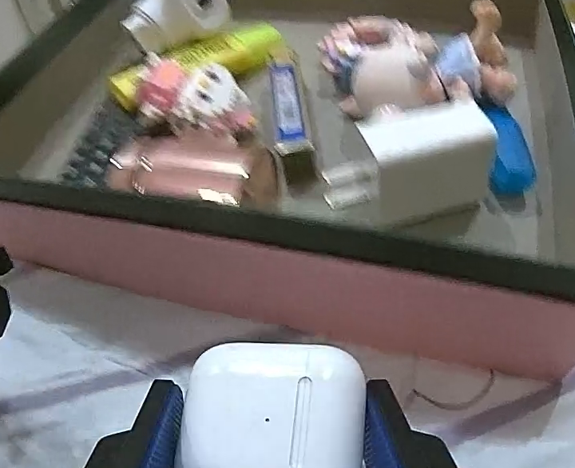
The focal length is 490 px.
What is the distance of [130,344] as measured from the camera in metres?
0.178

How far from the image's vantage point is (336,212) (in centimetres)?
20.1

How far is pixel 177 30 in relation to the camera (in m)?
0.253

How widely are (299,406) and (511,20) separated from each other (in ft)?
0.908

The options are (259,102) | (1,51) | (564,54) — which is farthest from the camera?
(1,51)

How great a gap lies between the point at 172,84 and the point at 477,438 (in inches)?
7.50

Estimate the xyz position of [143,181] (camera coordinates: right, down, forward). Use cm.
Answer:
(-4.9, -1.9, 16.4)

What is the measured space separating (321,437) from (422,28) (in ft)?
0.887

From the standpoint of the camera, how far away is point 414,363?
0.525ft

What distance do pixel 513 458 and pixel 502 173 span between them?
0.111 meters

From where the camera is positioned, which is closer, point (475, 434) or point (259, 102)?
point (475, 434)

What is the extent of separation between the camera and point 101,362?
174mm

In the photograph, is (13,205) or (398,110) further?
(398,110)

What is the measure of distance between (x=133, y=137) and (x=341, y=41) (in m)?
0.117

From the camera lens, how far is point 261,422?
0.326 ft

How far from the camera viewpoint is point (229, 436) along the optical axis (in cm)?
9.8

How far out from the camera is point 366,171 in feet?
0.567

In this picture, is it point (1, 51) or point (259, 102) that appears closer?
point (259, 102)

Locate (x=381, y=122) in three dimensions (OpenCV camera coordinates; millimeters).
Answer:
(34, -41, 174)

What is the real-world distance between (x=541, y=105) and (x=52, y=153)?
0.888 feet

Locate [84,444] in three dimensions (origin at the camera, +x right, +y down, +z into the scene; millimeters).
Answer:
(-72, 74, 153)

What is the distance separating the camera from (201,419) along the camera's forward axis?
0.330 feet

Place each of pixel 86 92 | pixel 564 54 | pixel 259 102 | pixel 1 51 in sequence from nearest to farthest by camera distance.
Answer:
pixel 564 54, pixel 259 102, pixel 86 92, pixel 1 51
